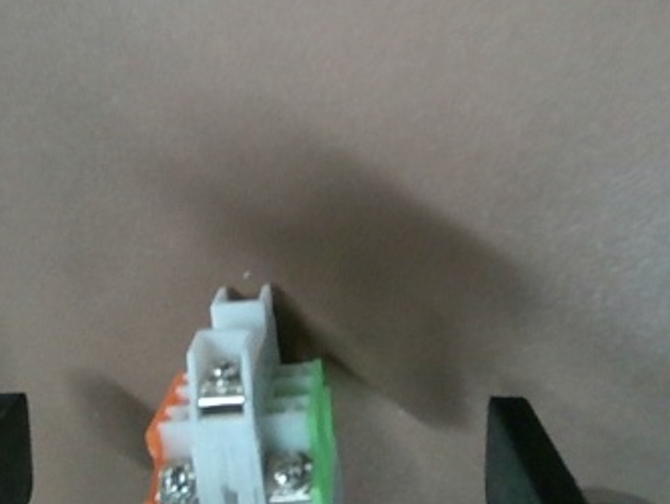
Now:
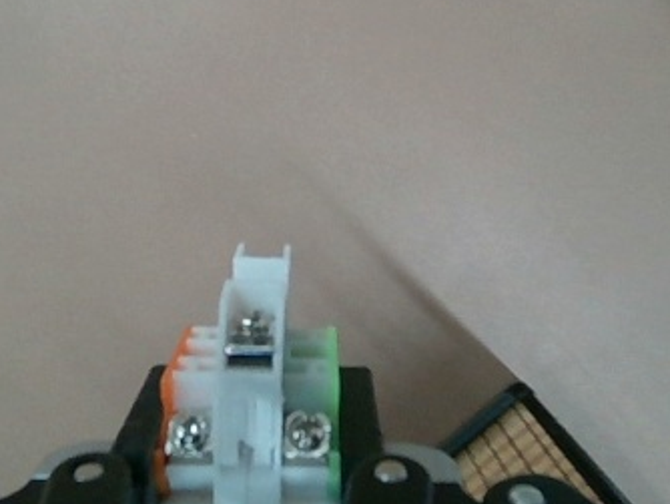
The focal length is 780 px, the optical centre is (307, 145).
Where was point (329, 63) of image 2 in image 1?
out of view
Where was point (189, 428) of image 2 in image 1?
moved
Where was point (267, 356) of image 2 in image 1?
moved
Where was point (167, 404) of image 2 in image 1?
on the gripper
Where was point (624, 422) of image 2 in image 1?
out of view
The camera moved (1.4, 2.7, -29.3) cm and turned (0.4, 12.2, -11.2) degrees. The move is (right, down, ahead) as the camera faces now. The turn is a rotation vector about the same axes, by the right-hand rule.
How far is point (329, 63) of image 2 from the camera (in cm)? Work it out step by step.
In image 1: out of view, so can't triangulate
Depth by eye ≈ 44.8 cm
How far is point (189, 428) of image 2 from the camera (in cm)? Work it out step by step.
In image 1: it moved, so can't triangulate
Depth by eye ≈ 13.2 cm
